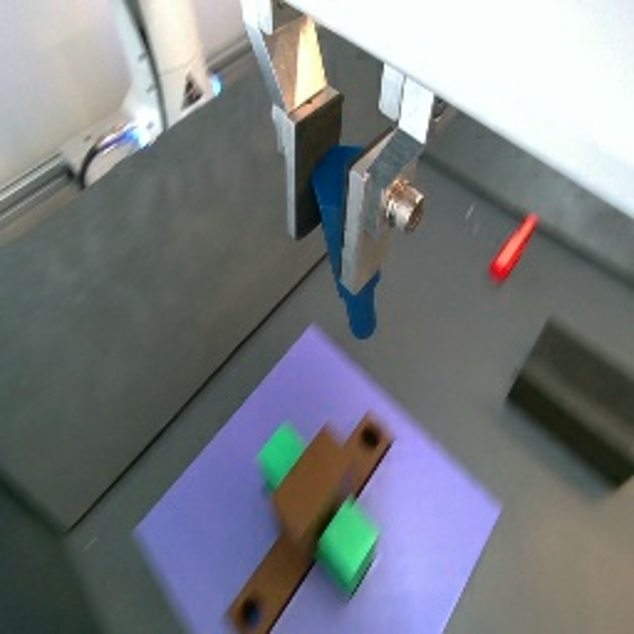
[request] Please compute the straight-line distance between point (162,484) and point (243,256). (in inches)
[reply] 8.7 in
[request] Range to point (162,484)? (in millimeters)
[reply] 419 mm
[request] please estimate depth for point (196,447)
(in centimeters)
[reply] 43.7 cm
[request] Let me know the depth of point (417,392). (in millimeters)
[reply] 456 mm
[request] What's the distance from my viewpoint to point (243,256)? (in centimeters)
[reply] 49.4 cm
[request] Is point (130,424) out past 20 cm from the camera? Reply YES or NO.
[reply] YES
